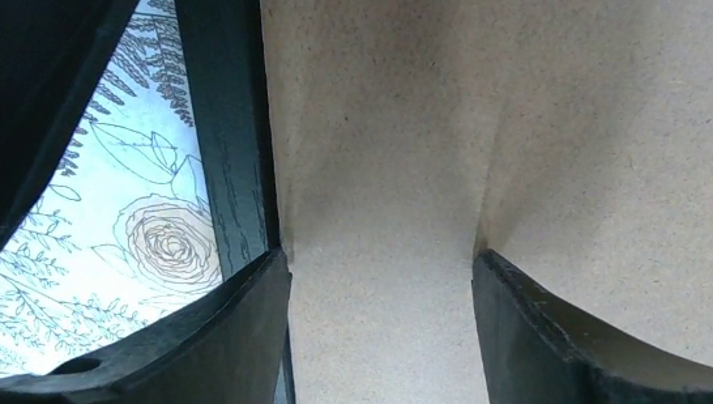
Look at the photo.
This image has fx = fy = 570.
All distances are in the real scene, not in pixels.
How far would I have to move to get from pixel (550, 378) to pixel (662, 209) in a straight line? Approx. 81 millimetres
Estimate the camera's range to pixel (45, 345). Approx. 215 millimetres
Kindly provide the distance between pixel (45, 345) and pixel (697, 9). Approx. 232 millimetres
What's the range from the camera to pixel (368, 182)? Approx. 147 millimetres
How much is the distance from pixel (126, 126) to pixel (135, 233)? Approx. 37 millimetres
Check which of pixel (135, 233) and pixel (697, 9) is farther from the camera. Pixel (135, 233)
Which has the larger depth value, pixel (550, 378) or pixel (662, 209)? Pixel (662, 209)
